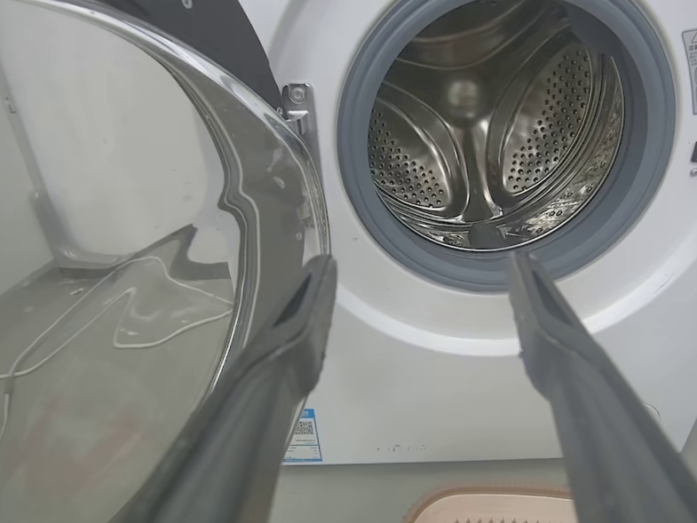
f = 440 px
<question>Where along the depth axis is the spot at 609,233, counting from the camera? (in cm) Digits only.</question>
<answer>44.9</answer>
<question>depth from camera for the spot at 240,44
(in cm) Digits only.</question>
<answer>31.7</answer>
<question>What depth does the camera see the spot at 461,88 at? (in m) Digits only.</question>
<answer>0.745</answer>
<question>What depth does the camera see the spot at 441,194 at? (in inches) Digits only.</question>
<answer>33.1</answer>
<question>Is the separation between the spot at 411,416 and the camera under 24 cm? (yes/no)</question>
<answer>No</answer>
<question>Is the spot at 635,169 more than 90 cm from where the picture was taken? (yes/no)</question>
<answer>No</answer>
